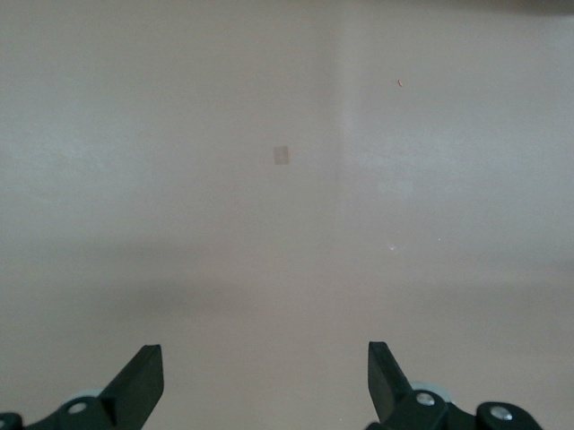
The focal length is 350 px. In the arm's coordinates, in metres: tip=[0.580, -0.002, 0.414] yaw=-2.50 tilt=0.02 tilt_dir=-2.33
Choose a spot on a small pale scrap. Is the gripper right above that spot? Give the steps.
Small pale scrap: pixel (280, 151)
Going straight down, the gripper lands at: (278, 235)
Offset right in the picture ≈ 0.007 m
Offset up in the picture ≈ 0.137 m
Picture right, in the arm's axes = (cos(yaw), sin(yaw)) = (cos(-2.50), sin(-2.50)) = (-0.801, -0.598)
Picture up, in the arm's axes = (-sin(yaw), cos(yaw)) = (0.598, -0.801)
Move = offset right × picture right + offset up × picture up = 0.007 × (-0.801, -0.598) + 0.137 × (0.598, -0.801) = (0.076, -0.114) m
Goal = tip + move = (0.580, -0.002) + (0.076, -0.114) = (0.656, -0.116) m
Distance to move = √(0.076² + (-0.114)²) = 0.137 m
Lined up (within 0.02 m)? 0.137 ≥ 0.02, so no
